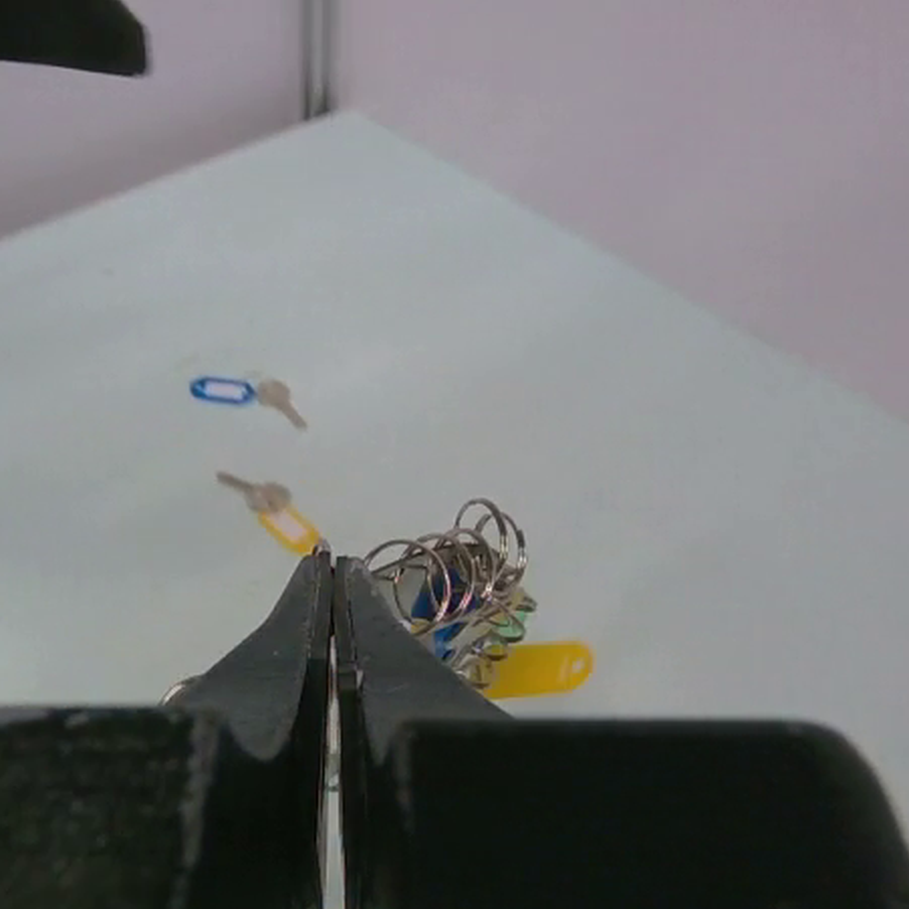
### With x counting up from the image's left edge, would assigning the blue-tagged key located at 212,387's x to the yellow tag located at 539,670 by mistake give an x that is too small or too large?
too small

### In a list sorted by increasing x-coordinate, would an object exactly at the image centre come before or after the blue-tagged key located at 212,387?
after

